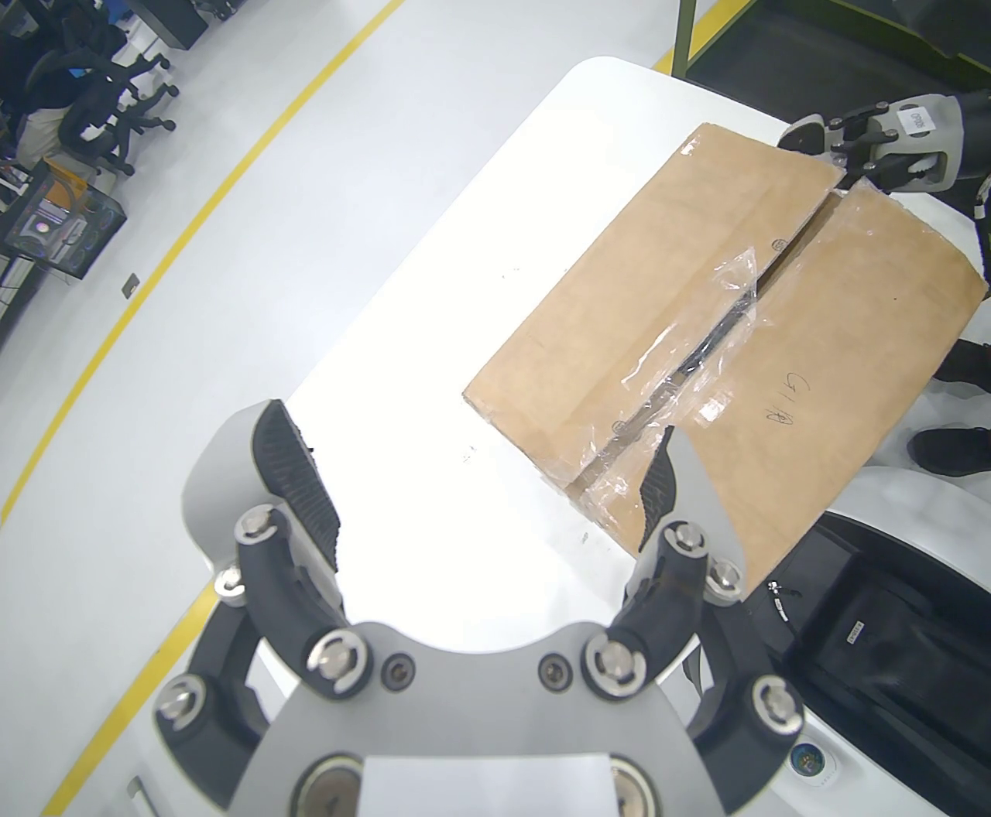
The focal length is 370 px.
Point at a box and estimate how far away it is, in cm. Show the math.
Pixel: (776, 316)
Edges: (602, 233), (863, 463)
Apparent size = √((863 - 602)² + (463 - 233)²) = 348 px
Real size ≈ 24.5 cm
Depth = focal length × real size / apparent size = 370 × 24.5 / 348 = 26.0 cm
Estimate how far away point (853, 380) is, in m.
0.227
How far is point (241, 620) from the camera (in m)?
0.076
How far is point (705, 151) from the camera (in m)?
0.291
